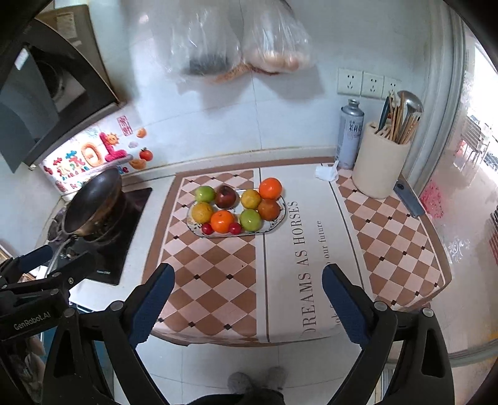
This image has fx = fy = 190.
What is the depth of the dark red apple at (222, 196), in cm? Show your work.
Real span ~ 5.8 cm
Edge pixels: (215, 195), (236, 198)
Span in the image = sqrt((236 - 215)**2 + (198 - 195)**2) = 21 px
Distance = focal length * real span / span in the image = 190 * 5.8 / 21 = 52.5 cm
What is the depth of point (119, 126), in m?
0.545
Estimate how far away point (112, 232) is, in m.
0.541
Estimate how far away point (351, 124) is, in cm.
48.4
